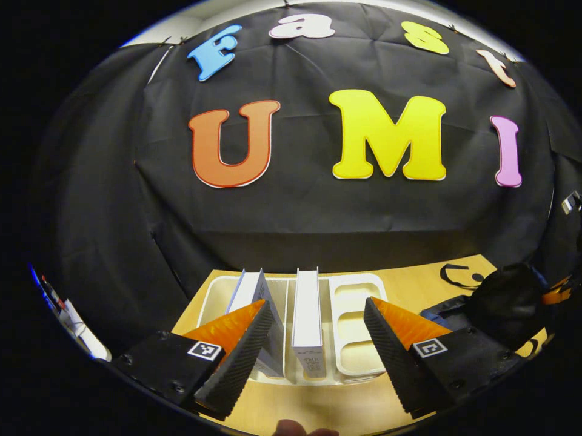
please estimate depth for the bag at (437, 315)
30.0 centimetres
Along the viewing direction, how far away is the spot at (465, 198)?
41.3 centimetres
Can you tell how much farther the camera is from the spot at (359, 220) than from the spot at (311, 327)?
34.5 centimetres
